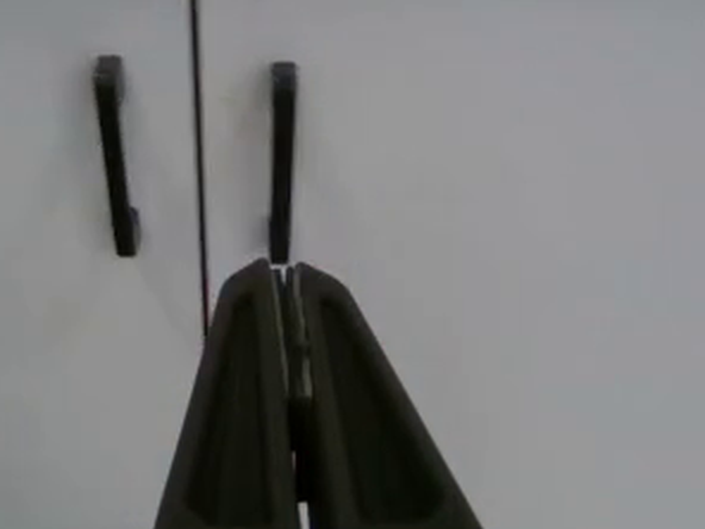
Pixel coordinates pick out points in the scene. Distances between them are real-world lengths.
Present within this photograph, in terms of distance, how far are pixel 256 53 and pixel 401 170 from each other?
0.10 metres

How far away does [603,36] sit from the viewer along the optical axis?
39.1cm

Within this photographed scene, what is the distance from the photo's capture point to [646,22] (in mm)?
390

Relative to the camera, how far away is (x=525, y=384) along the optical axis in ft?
1.73

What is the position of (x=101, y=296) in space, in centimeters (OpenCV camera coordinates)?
(-14.9, 1.9, 44.7)

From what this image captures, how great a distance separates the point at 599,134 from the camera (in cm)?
42.2

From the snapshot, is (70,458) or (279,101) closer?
(279,101)

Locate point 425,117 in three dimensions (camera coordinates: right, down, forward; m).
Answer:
(0.034, -0.073, 0.406)

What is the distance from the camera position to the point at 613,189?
443 millimetres

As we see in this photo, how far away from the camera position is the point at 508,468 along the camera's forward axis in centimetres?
57.7

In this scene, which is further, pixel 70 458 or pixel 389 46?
pixel 70 458

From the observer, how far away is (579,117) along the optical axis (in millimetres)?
415

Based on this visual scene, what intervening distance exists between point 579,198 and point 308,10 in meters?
0.18

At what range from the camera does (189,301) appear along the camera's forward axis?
0.46 meters

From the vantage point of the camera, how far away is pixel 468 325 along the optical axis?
19.36 inches

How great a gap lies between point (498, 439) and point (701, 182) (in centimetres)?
21.5

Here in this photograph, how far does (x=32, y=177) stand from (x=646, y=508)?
50.2cm

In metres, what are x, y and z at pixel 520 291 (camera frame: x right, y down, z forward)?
(0.096, 0.017, 0.480)

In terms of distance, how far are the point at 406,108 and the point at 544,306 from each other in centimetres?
16.0

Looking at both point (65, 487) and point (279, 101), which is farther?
point (65, 487)

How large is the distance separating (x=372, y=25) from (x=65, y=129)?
15.9 cm
